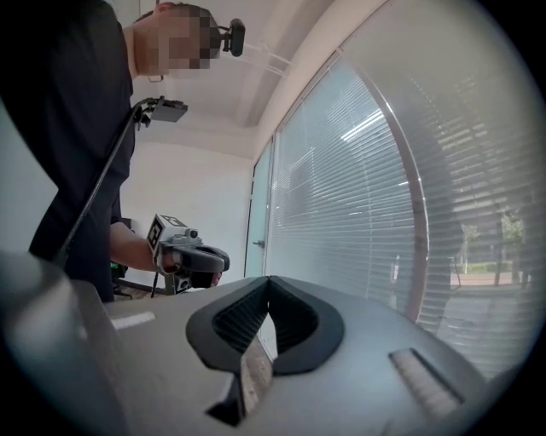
Query: Can you tell how far the blinds at 341,197 is from the camera, in mm?
Result: 521 mm
